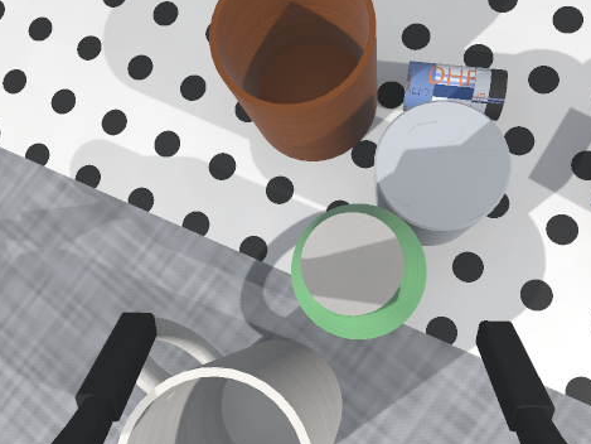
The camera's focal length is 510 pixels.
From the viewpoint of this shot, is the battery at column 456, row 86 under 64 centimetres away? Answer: Yes.
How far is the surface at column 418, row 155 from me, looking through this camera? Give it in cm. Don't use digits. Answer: Twenty-one centimetres.
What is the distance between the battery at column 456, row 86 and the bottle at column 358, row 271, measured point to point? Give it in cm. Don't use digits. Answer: Fifteen centimetres.
